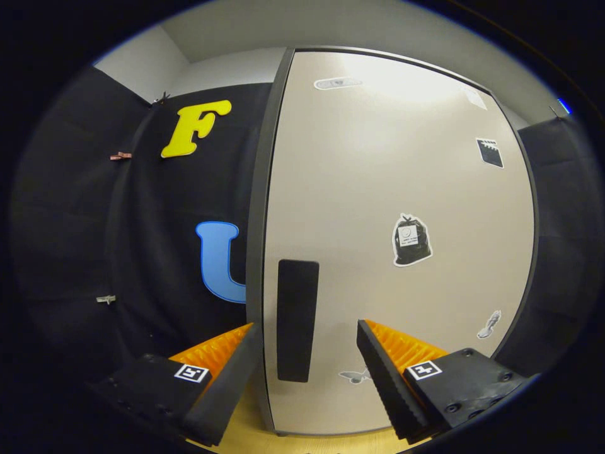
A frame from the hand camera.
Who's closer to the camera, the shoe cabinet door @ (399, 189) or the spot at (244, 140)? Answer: the shoe cabinet door @ (399, 189)
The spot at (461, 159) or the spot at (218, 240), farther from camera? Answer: the spot at (218, 240)
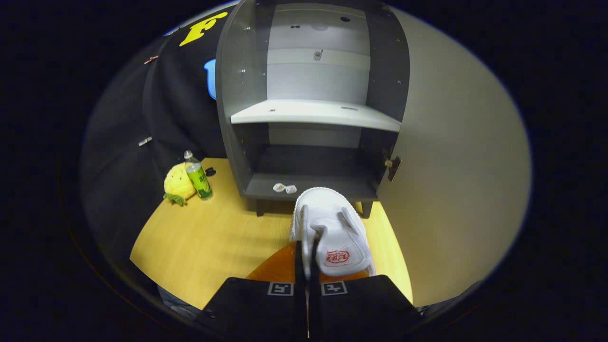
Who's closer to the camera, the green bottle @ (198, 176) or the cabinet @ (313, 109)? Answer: the cabinet
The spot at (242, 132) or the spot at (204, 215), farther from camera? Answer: the spot at (204, 215)
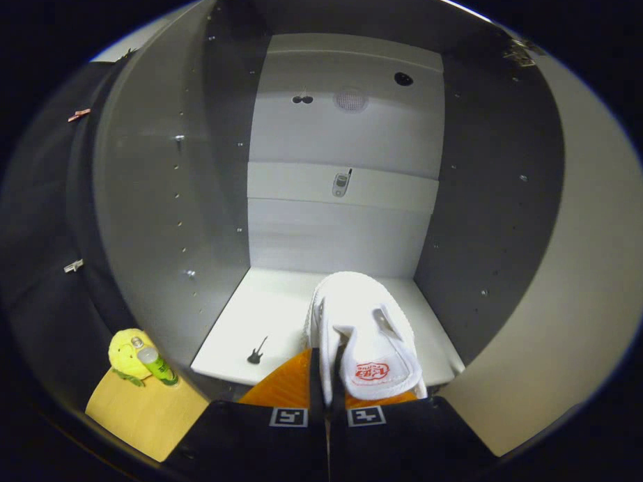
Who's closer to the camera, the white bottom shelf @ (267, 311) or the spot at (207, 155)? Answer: the spot at (207, 155)
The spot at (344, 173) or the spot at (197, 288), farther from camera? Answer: the spot at (344, 173)
